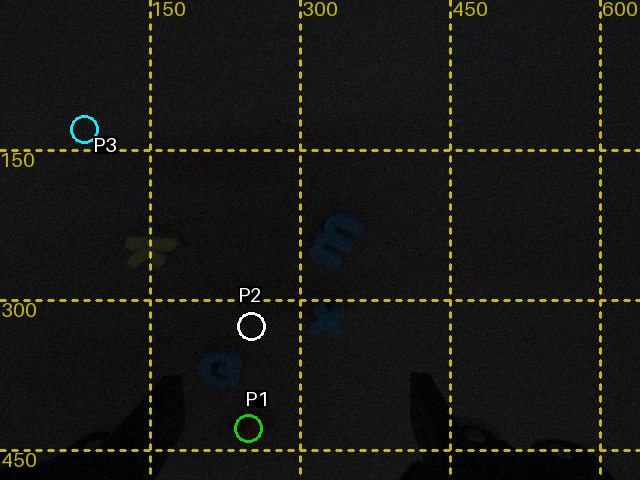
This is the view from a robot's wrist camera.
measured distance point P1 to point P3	25 cm
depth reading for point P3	24 cm
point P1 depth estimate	31 cm
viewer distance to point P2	29 cm
